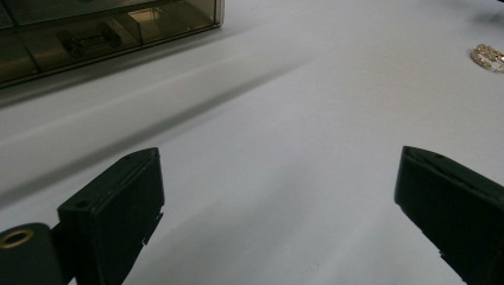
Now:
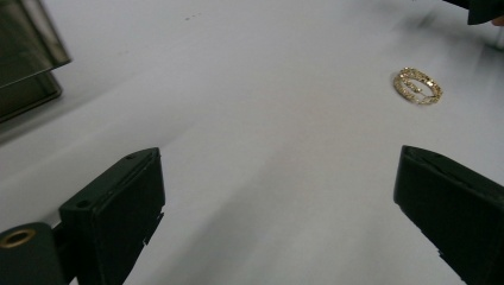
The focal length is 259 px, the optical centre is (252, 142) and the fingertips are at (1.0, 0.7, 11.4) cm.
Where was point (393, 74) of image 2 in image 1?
[469, 49]
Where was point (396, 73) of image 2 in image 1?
[472, 48]
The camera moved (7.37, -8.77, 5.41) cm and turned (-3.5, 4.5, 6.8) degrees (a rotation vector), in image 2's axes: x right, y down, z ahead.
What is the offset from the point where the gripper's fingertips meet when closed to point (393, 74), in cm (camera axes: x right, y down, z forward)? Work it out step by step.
In image 1: (469, 49)
Lens distortion: small
Without the rotation = (469, 49) rotated by (3.5, -4.5, -6.8) degrees = (429, 13)
Shift in y = 13 − 74 = -61 px
Pixels from centre = 13 − 142 = -129 px
Depth = (focal length × move down − pixels from centre × move ahead) / shift = (259 × (-8.77) − (-129) × 5.41) / (-61) = (-2271.43 − (-697.89)) / (-61) = -1573.54 / (-61) = 25.8 cm
Right of the camera ≈ 14.2 cm
Down from the camera ≈ -6.9 cm
From the fingertips = (right, down, depth) − fingertips = (14.2, -6.9, 25.8) − (1.0, 0.7, 11.4) = (13.2, -7.6, 14.4) cm
If I closed now, would that point be between the fingertips? no
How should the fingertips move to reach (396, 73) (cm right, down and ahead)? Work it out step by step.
In image 1: (472, 48)
Lens distortion: small
Without the rotation = (472, 48) rotated by (3.5, -4.5, -6.8) degrees = (431, 12)
Shift in y = 12 − 73 = -61 px
Pixels from centre = 12 − 142 = -130 px
Depth = (focal length × move down − pixels from centre × move ahead) / shift = (259 × (-8.77) − (-130) × 5.41) / (-61) = (-2271.43 − (-703.3)) / (-61) = -1568.13 / (-61) = 25.7 cm
Right of the camera ≈ 14.4 cm
Down from the camera ≈ -7.0 cm
From the fingertips = (right, down, depth) − fingertips = (14.4, -7.0, 25.7) − (1.0, 0.7, 11.4) = (13.4, -7.7, 14.3) cm
If I closed now, would that point be between the fingertips? no
